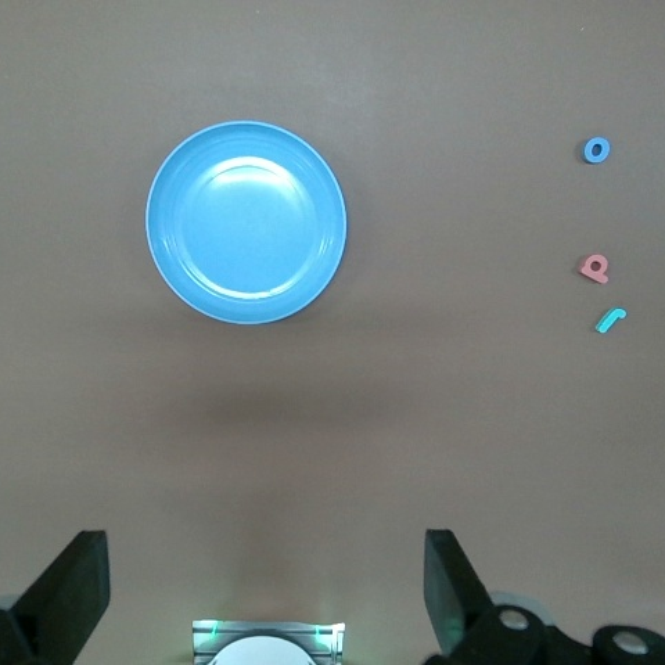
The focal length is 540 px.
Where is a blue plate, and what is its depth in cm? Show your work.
Pixel: (244, 222)
Endpoints: (144, 223), (347, 223)
Size in the image = 347 - 144 = 203 px
Real size ≈ 19.8 cm
Distance from the camera = focal length * real size / size in the image = 540 * 19.8 / 203 = 52.7 cm
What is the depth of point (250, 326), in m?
0.578
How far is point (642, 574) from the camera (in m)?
0.669
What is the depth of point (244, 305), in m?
0.558
